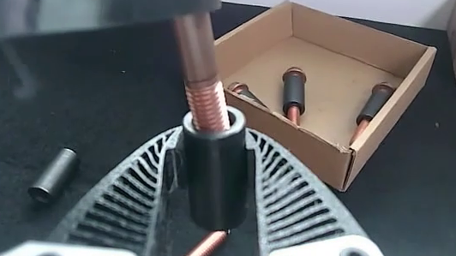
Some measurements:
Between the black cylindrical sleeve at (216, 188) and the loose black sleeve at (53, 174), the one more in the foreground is the black cylindrical sleeve.
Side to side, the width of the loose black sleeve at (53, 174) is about 2.0 centimeters.
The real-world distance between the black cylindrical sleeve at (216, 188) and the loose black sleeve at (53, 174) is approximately 21.8 centimeters.
